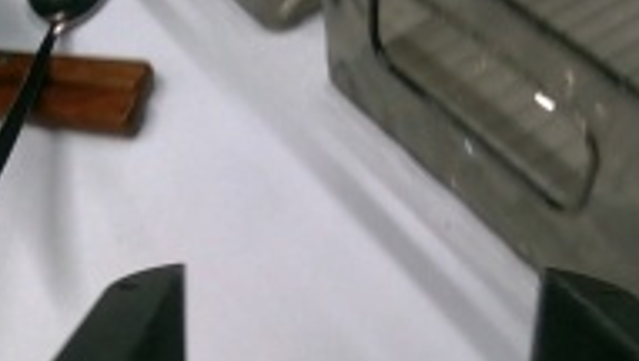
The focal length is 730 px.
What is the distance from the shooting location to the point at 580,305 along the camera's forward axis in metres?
0.090

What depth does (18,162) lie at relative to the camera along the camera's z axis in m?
0.259

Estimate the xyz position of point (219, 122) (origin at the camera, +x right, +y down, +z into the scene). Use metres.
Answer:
(-0.036, -0.020, 0.262)

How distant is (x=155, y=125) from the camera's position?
0.264m

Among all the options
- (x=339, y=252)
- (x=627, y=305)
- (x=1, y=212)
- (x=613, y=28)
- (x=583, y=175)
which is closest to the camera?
(x=627, y=305)

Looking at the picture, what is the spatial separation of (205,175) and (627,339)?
0.594 feet

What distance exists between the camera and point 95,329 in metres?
0.080

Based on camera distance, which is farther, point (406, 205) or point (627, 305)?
point (406, 205)

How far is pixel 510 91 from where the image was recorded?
0.849 feet

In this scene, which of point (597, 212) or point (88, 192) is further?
point (88, 192)

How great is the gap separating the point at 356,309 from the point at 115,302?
12.6 cm

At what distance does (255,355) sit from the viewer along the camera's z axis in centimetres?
19.9

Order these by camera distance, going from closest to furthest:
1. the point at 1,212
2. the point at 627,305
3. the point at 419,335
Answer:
the point at 627,305 < the point at 419,335 < the point at 1,212

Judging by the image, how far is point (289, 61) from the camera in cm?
28.1

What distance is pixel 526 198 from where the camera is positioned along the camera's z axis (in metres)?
0.194

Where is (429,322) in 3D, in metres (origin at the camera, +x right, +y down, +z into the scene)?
(0.031, 0.040, 0.202)

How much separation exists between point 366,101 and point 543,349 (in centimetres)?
15.8

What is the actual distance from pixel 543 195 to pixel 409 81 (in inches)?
2.18

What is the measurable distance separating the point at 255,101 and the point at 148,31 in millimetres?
66

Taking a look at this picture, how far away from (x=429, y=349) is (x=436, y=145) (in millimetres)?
63

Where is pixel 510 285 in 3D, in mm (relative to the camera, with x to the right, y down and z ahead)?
(54, 30, 207)

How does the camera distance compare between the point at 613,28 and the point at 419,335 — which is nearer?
the point at 419,335

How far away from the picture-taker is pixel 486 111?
252 mm
